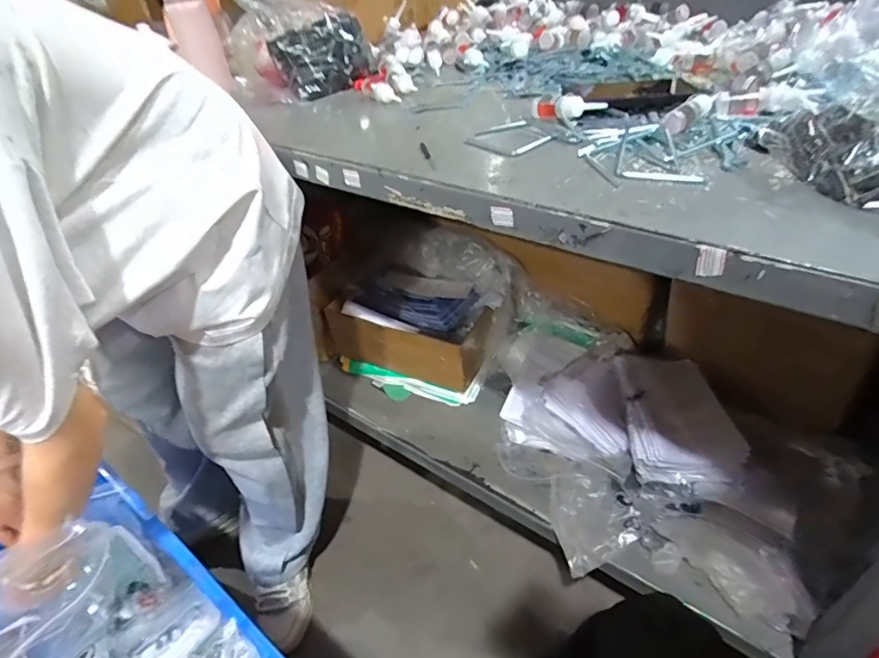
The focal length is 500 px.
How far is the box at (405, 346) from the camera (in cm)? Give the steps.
Endpoints: (327, 340), (484, 350)
Actual size ≈ 34.3 cm
Size in the image = √((484 - 327)² + (350 - 340)²) = 157 px
Depth = focal length · actual size / size in the image = 500 · 34.3 / 157 = 109.2 cm
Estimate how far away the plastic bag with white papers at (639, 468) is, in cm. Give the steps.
Endpoints: (522, 329), (647, 530)
Actual size ≈ 41.9 cm
Size in the image = √((647 - 522)² + (530 - 329)²) = 237 px
Depth = focal length · actual size / size in the image = 500 · 41.9 / 237 = 88.4 cm
